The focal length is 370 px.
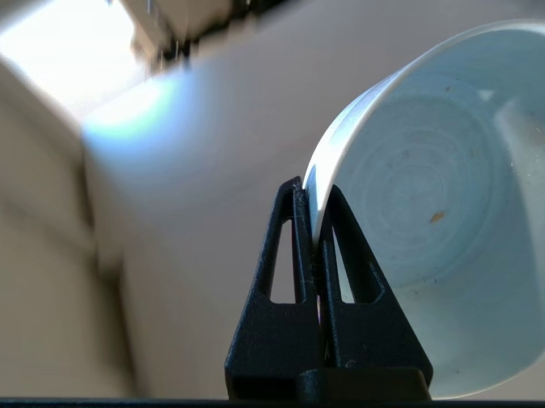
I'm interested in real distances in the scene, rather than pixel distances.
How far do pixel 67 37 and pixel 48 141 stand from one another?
7.159 feet

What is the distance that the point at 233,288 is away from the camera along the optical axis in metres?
0.401

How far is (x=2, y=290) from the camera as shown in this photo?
0.347 meters

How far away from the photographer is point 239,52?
2.179 ft

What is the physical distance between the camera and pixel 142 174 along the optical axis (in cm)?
55.2

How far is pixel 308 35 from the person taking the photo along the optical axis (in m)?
0.636

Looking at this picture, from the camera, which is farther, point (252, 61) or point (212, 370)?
point (252, 61)

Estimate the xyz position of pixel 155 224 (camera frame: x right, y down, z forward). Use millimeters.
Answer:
(-155, 27, 488)

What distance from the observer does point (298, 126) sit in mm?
514

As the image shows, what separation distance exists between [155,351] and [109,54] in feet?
6.910

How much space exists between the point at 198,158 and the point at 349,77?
0.252 m

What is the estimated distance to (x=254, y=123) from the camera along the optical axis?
0.542 metres

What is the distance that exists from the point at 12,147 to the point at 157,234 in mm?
230

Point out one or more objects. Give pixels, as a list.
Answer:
- dish (457,204)

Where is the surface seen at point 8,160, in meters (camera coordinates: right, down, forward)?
(-0.336, -0.056, 0.468)

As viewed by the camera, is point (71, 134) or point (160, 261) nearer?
point (160, 261)

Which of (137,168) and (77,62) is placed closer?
(137,168)

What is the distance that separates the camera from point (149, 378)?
0.372 m
